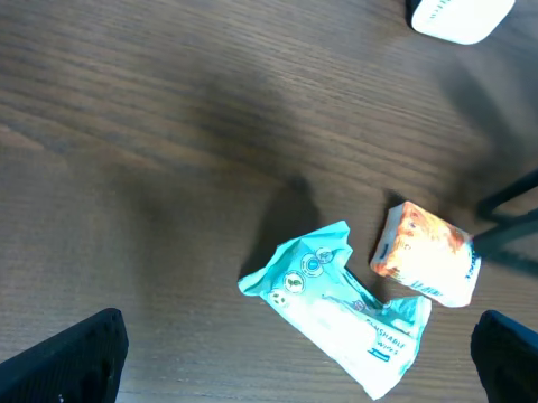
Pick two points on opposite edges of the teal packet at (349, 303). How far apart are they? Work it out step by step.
Real size: about 10.6 cm
Edges: (279, 246), (415, 356)
Size in pixels = sqrt((415 - 279)^2 + (356 - 246)^2) = 175 px
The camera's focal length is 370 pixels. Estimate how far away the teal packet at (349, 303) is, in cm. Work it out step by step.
Distance from the camera = focal length * real size / size in pixels = 370 * 10.6 / 175 = 22.4 cm
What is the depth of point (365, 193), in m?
0.289
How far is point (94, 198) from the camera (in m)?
0.227
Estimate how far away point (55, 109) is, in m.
0.234
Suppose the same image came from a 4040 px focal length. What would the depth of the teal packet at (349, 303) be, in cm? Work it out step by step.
Distance from the camera = focal length * real size / size in pixels = 4040 * 10.6 / 175 = 244.7 cm
